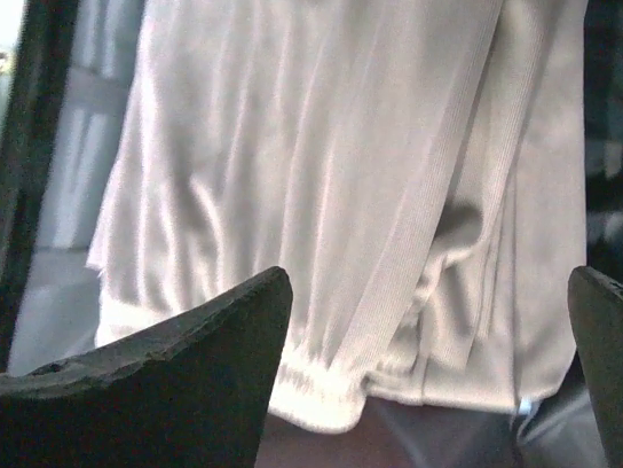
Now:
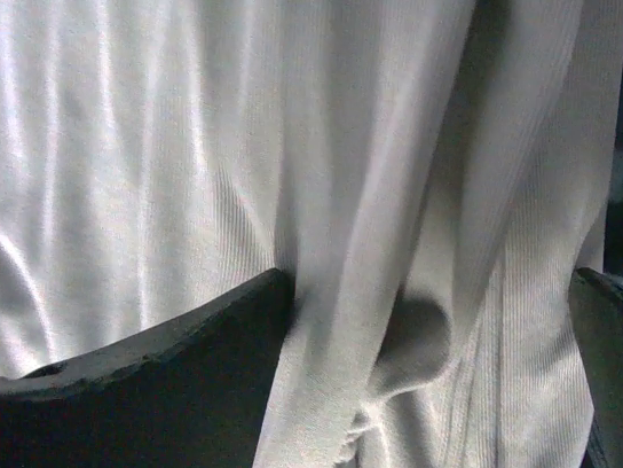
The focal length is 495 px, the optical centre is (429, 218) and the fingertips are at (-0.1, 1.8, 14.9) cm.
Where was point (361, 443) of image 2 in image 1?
[421, 312]
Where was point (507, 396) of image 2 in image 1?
[521, 276]
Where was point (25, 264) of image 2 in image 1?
[209, 200]
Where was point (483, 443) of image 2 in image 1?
[505, 307]
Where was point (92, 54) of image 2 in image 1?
[272, 70]
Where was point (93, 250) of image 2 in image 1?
[254, 190]
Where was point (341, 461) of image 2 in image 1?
[408, 324]
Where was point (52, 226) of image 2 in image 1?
[230, 176]
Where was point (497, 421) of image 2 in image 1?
[514, 293]
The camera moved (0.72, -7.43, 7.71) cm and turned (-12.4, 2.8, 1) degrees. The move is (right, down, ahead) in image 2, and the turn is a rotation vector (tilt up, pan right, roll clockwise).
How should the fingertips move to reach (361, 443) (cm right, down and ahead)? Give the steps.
Same point in image 1: (421, 312)
Lens distortion: small
Without the rotation = (421, 312) rotated by (12.4, -2.8, -1) degrees = (398, 204)
Parallax in y = 204 - 443 = -239 px
Pixels from centre = 204 - 218 = -14 px
Depth = (focal length * move down - pixels from centre * move ahead) / parallax = (495 * (-7.43) - (-14) * 7.71) / (-239) = (-3677.85 - (-107.94)) / (-239) = -3569.91 / (-239) = 14.9 cm
Right of the camera = (x - centre x) * depth / focal length = (361 - 429) * 14.9 / 495 = -2.0 cm
Down from the camera = (y - centre y) * depth / focal length = (443 - 218) * 14.9 / 495 = 6.8 cm
From the fingertips = (right, down, depth) - fingertips = (-2.0, 6.8, 14.9) - (-0.1, 1.8, 14.9) = (-1.9, 5.0, 0.0) cm
Is that point where the fingertips would close? no
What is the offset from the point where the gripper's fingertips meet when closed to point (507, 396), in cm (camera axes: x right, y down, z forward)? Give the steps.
Same point in image 1: (521, 276)
Lens distortion: small
Without the rotation = (521, 276) rotated by (12.4, -2.8, -1) degrees = (496, 167)
Parallax in y = 167 - 396 = -229 px
Pixels from centre = 167 - 218 = -51 px
Depth = (focal length * move down - pixels from centre * move ahead) / parallax = (495 * (-7.43) - (-51) * 7.71) / (-229) = (-3677.85 - (-393.21)) / (-229) = -3284.64 / (-229) = 14.3 cm
Right of the camera = (x - centre x) * depth / focal length = (507 - 429) * 14.3 / 495 = 2.3 cm
Down from the camera = (y - centre y) * depth / focal length = (396 - 218) * 14.3 / 495 = 5.1 cm
From the fingertips = (right, down, depth) - fingertips = (2.3, 5.1, 14.3) - (-0.1, 1.8, 14.9) = (2.4, 3.3, -0.6) cm
Is that point where the fingertips would close? maybe
